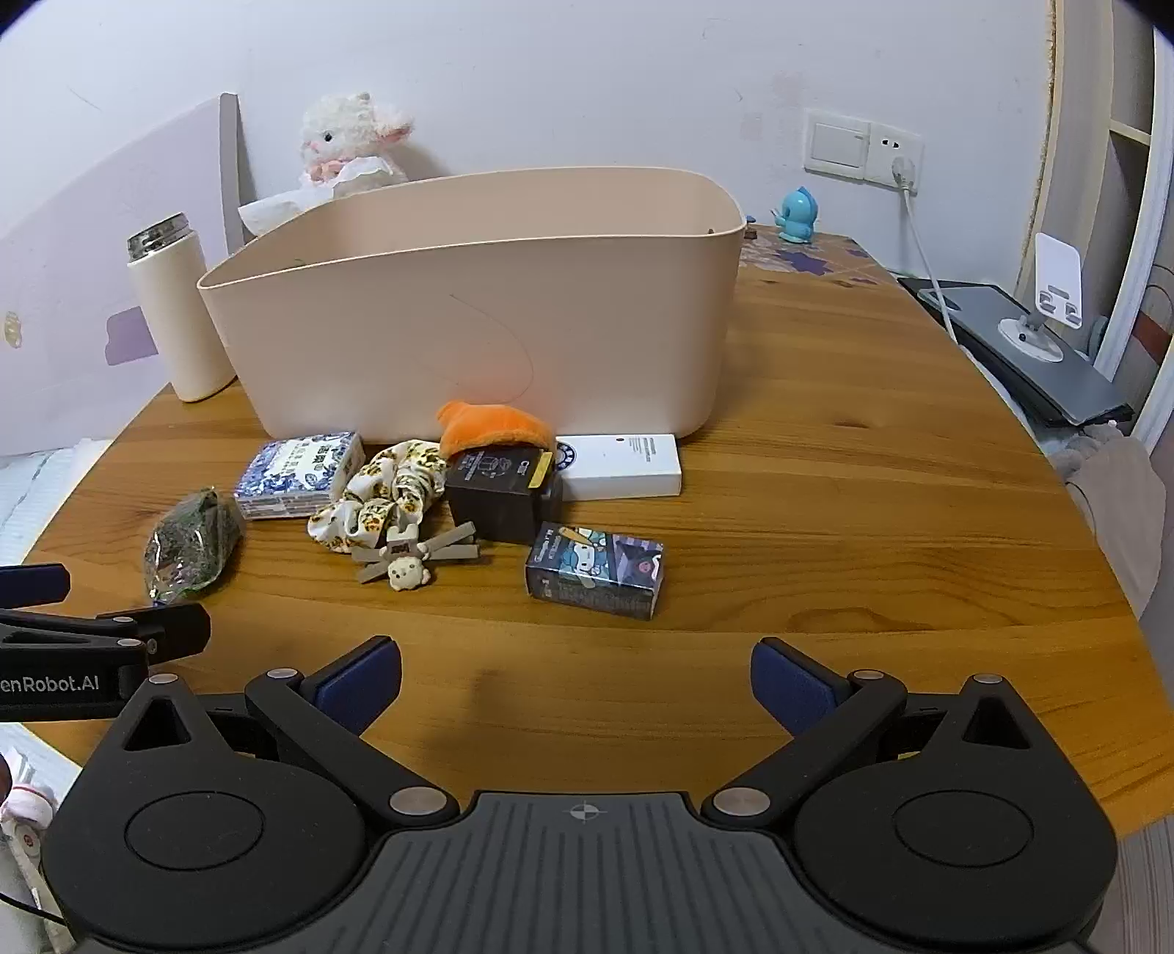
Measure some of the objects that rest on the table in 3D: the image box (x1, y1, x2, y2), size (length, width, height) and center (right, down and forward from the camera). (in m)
black box: [525, 522, 663, 620], [0.047, 0.022, 0.023], [0.004, 0.038, 0.202] m
bear hair clip: [351, 522, 480, 591], [0.053, 0.018, 0.019], [-0.069, 0.034, 0.213] m

